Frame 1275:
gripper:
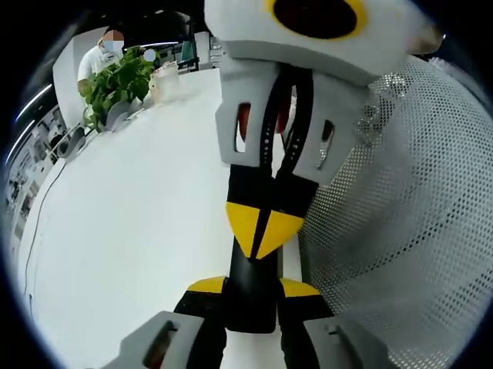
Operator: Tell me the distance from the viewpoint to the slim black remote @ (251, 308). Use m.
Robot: 0.100 metres.
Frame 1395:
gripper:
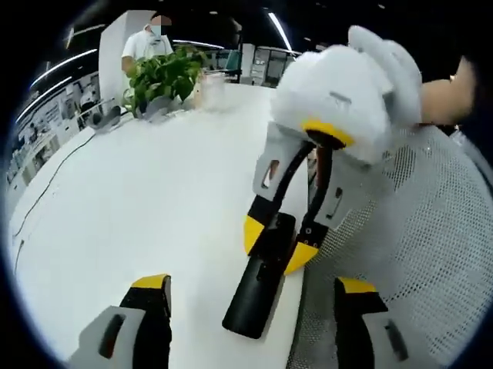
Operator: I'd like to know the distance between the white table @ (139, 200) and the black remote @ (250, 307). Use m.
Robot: 0.228 metres.
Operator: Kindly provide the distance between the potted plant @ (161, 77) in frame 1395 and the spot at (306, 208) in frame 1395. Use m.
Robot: 0.602 metres.
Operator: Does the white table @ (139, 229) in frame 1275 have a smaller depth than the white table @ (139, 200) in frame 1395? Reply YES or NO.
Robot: YES.
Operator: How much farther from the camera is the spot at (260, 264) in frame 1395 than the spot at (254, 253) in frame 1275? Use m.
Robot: 0.045 metres.
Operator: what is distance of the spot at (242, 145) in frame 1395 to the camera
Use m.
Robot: 0.363 metres.
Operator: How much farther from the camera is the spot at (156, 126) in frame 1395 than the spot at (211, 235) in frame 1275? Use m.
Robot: 0.245 metres.
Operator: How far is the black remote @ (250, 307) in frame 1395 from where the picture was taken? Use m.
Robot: 0.140 metres.
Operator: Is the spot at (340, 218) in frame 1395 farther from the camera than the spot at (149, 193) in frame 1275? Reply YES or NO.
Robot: NO.
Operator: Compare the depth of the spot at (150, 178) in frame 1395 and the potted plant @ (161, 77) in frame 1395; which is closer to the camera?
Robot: The spot at (150, 178) in frame 1395.
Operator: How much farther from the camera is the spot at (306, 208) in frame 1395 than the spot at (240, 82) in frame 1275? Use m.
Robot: 0.182 metres.
